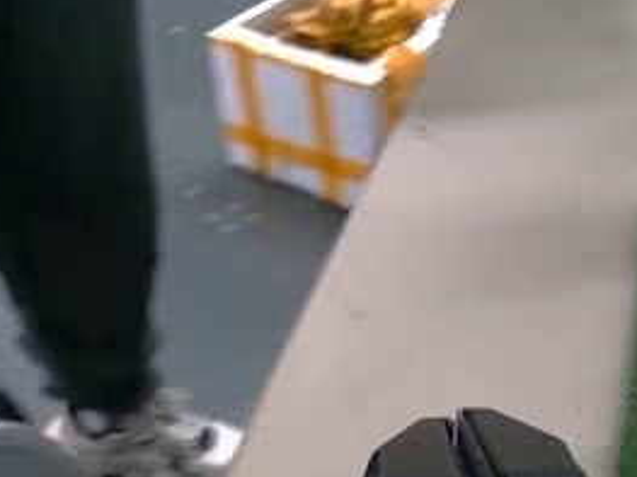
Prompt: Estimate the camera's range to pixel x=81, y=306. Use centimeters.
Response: ~94.5 centimeters

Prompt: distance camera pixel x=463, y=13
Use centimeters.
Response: ~29.1 centimeters

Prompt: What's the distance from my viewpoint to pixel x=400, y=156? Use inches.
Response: ~9.2 inches

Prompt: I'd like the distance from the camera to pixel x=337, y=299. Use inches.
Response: ~7.6 inches

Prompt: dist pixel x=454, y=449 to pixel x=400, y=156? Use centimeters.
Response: ~15.6 centimeters

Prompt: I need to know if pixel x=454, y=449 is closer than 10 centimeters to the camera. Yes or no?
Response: yes

